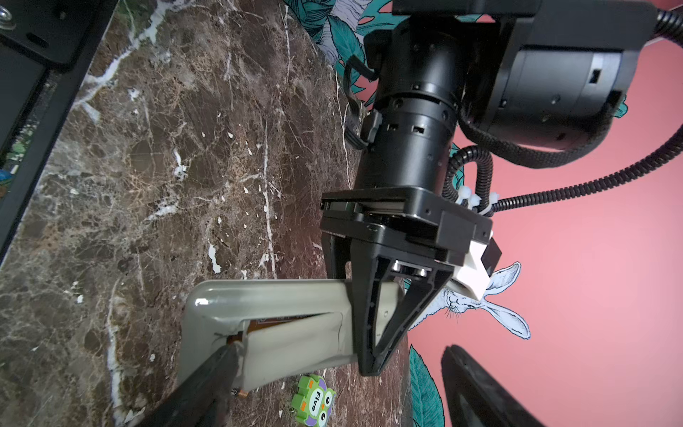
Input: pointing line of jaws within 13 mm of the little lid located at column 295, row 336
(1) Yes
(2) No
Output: (2) No
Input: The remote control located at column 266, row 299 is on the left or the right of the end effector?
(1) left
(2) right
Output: (1) left
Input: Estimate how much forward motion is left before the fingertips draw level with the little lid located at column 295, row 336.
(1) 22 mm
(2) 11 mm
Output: (1) 22 mm
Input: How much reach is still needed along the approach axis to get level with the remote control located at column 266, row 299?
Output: 28 mm.
